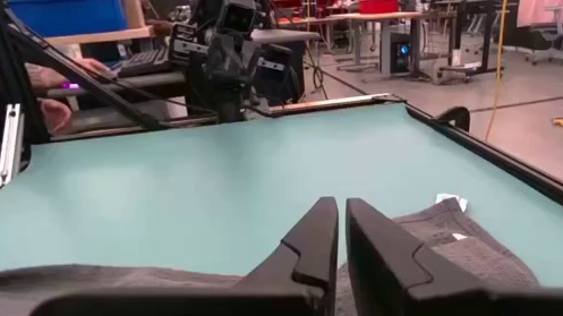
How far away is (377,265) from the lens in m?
0.070

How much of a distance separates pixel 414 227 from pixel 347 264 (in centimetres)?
32.1

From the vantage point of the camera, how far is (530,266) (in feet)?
1.067

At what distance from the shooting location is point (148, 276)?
14.08 inches

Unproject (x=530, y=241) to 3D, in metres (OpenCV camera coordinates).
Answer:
(0.250, 0.084, 0.353)

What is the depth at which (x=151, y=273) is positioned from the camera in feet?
1.185

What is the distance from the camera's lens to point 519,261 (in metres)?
0.320

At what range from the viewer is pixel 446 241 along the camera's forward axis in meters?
0.352

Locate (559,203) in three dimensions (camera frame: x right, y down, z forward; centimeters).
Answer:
(33.4, 5.5, 42.0)

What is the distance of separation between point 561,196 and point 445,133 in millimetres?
254

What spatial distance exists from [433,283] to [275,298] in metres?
0.034

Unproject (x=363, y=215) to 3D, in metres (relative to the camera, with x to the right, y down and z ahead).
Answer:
(0.020, 0.014, 0.089)

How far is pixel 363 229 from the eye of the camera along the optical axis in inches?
3.22

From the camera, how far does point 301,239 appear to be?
0.077 m

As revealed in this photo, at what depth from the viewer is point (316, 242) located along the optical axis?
2.97 inches

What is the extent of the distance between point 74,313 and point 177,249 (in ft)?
1.296
